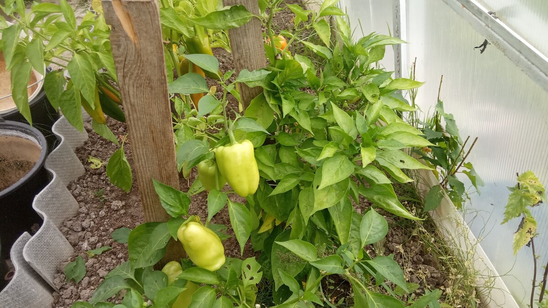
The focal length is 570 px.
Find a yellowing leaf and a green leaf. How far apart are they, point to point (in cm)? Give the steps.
Yellowing leaf: pixel (524, 233), depth ≈ 102.4 cm
Green leaf: pixel (21, 88), depth ≈ 98.2 cm
Offset across the image ≈ 91.7 cm
Depth offset = 102.4 − 98.2 = 4.2 cm
Straight-line distance = √(offset across the image² + depth offset²) = √(91.7² + 4.2²) = 91.8 cm
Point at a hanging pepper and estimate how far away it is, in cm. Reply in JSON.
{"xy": [239, 166], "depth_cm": 88.5}
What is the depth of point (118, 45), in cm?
81.2
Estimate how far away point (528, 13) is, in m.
0.95
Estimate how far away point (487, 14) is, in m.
1.04
